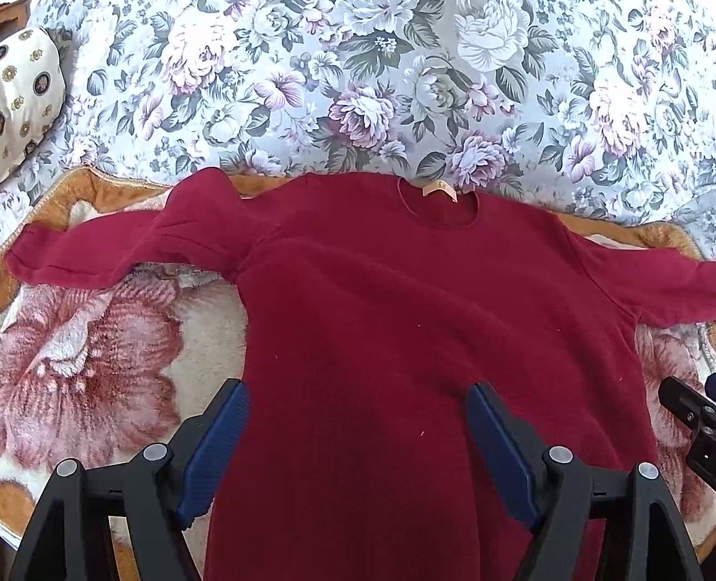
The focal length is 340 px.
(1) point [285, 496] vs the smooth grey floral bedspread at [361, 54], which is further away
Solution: The smooth grey floral bedspread at [361, 54]
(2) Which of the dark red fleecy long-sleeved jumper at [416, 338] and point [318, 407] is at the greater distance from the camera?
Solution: The dark red fleecy long-sleeved jumper at [416, 338]
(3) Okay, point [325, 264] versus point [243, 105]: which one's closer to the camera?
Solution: Point [325, 264]
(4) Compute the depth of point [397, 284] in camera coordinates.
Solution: About 10.3 inches
